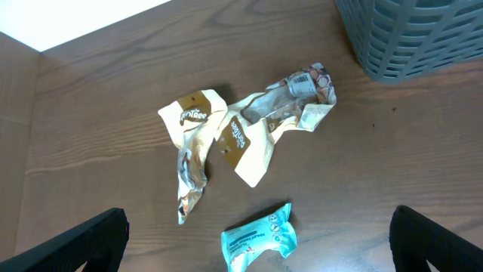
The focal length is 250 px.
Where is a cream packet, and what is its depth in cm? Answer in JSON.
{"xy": [290, 108], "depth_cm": 37.9}
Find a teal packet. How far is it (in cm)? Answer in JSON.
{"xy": [266, 234], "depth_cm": 34.0}
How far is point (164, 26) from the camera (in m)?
0.561
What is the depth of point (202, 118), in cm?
42.5
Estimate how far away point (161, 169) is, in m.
0.473
